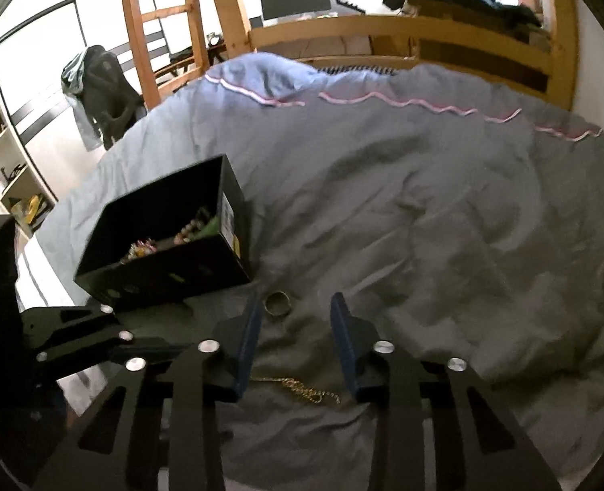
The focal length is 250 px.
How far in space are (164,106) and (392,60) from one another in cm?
61.7

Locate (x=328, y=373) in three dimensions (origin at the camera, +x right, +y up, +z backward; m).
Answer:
(0.018, -0.087, -0.152)

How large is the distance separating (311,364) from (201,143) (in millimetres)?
358

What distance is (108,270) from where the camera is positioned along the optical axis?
16.3cm

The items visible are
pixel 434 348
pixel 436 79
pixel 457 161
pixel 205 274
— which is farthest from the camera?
pixel 436 79

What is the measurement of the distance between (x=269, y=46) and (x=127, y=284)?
81.8cm

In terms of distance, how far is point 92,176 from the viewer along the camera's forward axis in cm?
34.2

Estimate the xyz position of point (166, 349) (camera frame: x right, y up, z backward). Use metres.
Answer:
(-0.079, -0.061, -0.122)

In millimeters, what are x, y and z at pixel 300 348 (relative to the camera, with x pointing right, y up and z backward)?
(-1, -72, -165)

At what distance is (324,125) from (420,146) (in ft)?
0.47

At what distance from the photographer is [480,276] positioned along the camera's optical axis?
0.15 m

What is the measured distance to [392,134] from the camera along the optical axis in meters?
0.28

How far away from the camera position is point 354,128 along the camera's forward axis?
0.31 meters

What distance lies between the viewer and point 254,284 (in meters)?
0.20

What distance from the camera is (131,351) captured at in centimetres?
10.9

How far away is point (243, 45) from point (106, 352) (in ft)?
2.95

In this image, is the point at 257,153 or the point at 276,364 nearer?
the point at 276,364

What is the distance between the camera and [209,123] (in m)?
0.39

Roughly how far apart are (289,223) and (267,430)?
6.77 inches

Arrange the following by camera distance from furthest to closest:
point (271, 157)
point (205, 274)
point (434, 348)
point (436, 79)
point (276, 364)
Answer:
point (436, 79) > point (271, 157) > point (205, 274) > point (276, 364) > point (434, 348)

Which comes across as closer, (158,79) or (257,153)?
(257,153)

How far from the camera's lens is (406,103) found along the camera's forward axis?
33.7 centimetres

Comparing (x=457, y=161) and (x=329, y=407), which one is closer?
(x=329, y=407)
